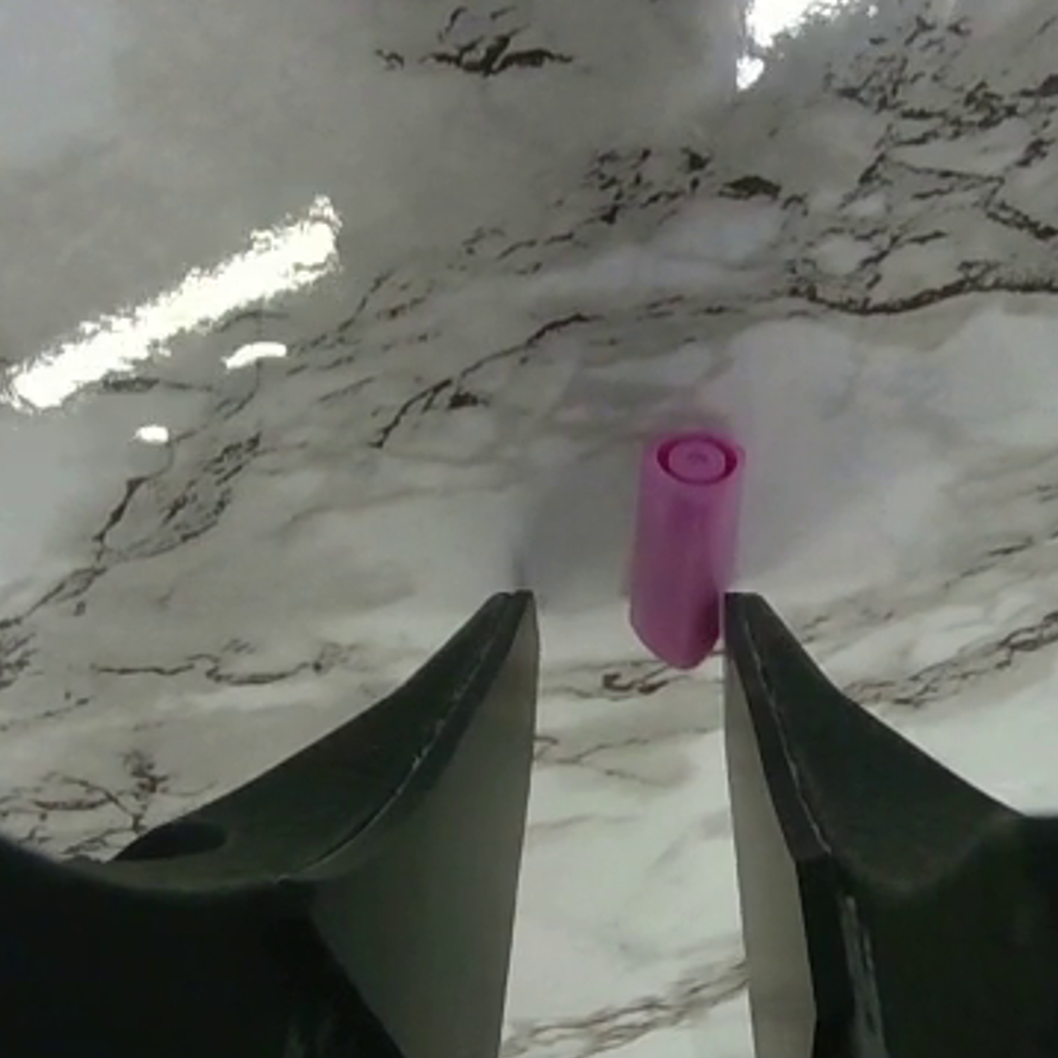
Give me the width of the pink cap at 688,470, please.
1.2 cm

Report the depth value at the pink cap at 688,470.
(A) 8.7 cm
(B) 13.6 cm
(B) 13.6 cm

